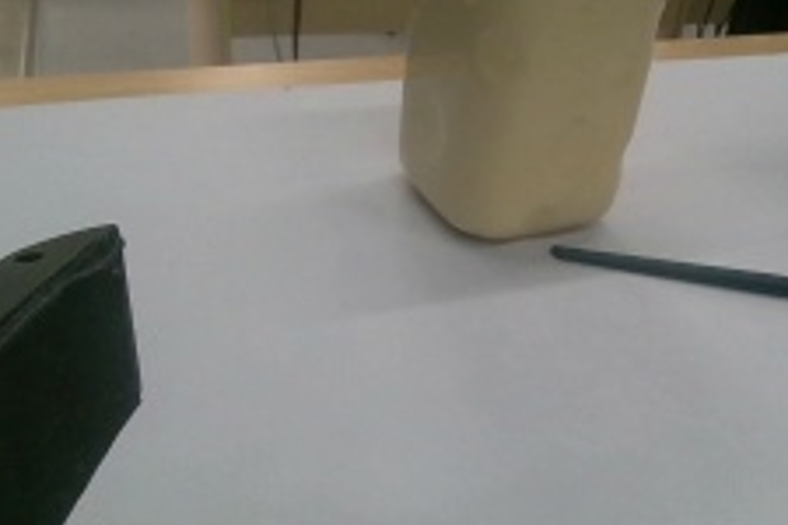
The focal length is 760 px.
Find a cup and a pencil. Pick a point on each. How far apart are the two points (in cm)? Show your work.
Cup: at (537, 8), depth ≈ 26.9 cm
Pencil: at (733, 278), depth ≈ 31.6 cm
Offset in the image plane ≈ 13.2 cm
Depth offset = 31.6 - 26.9 = 4.7 cm
Straight-line distance = sqrt(offset in the image plane^2 + depth offset^2) = sqrt(13.2^2 + 4.7^2) = 14.0 cm
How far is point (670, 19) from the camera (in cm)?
204.1
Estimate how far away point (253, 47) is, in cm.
170.2
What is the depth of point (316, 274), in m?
0.30
